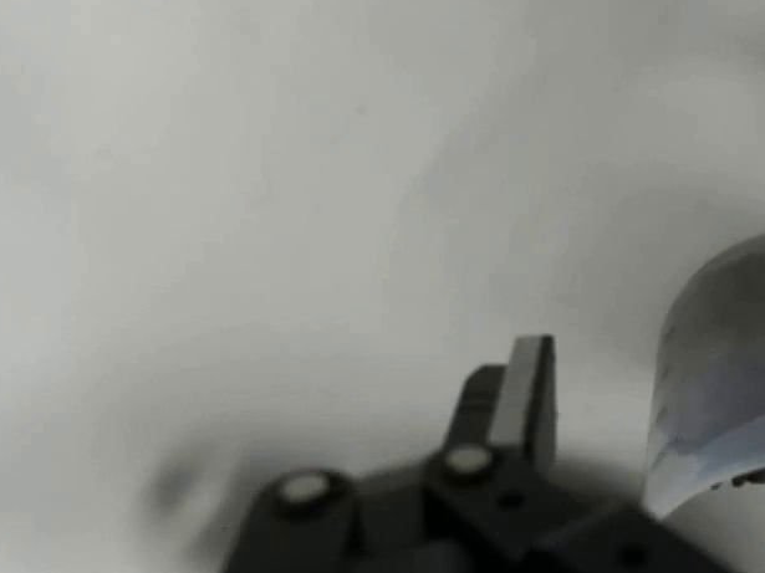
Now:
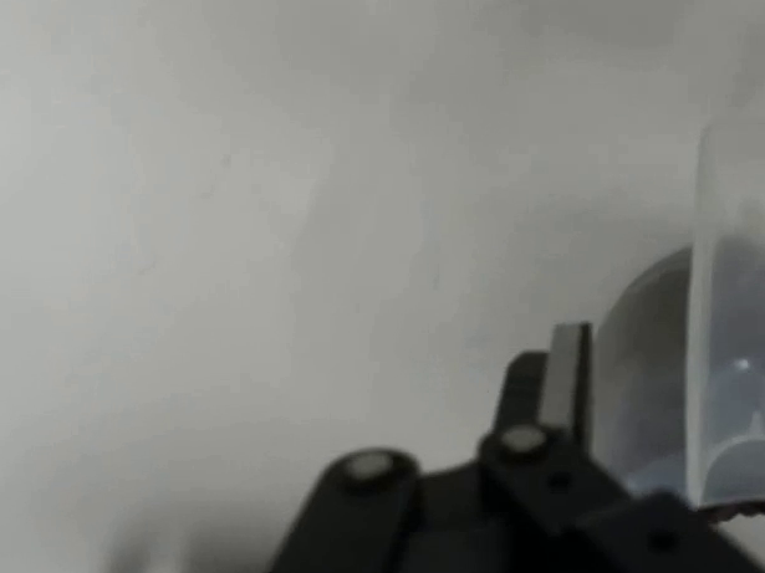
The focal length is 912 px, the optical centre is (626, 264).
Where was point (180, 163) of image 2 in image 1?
[318, 105]
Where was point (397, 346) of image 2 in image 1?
[485, 296]
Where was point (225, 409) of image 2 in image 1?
[306, 340]
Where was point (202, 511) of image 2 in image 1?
[260, 435]
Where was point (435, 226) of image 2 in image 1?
[546, 190]
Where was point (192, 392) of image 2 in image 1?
[278, 320]
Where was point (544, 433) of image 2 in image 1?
on the gripper
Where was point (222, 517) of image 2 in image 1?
[278, 442]
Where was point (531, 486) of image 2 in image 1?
on the gripper
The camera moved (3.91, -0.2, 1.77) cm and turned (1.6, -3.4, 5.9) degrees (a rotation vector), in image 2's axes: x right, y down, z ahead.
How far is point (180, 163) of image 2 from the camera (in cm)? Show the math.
In image 1: (318, 105)
Lens distortion: small
With the camera's turn undone = (318, 105) rotated by (-1.6, 3.4, -5.9) degrees = (365, 163)
Parallax in x = 365 − 180 = 185 px
Pixels from centre = 365 − 626 = -261 px
Depth = (focal length × move right − pixels from centre × move ahead) / parallax = (912 × 3.91 − (-261) × 1.77) / 185 = (3565.92 − (-461.97)) / 185 = 4027.89 / 185 = 21.8 cm
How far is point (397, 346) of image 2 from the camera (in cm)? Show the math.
In image 1: (485, 296)
Lens distortion: small
With the camera's turn undone = (485, 296) rotated by (-1.6, 3.4, -5.9) degrees = (545, 333)
Parallax in x = 545 − 397 = 148 px
Pixels from centre = 545 − 626 = -81 px
Depth = (focal length × move right − pixels from centre × move ahead) / parallax = (912 × 3.91 − (-81) × 1.77) / 148 = (3565.92 − (-143.37)) / 148 = 3709.29 / 148 = 25.1 cm
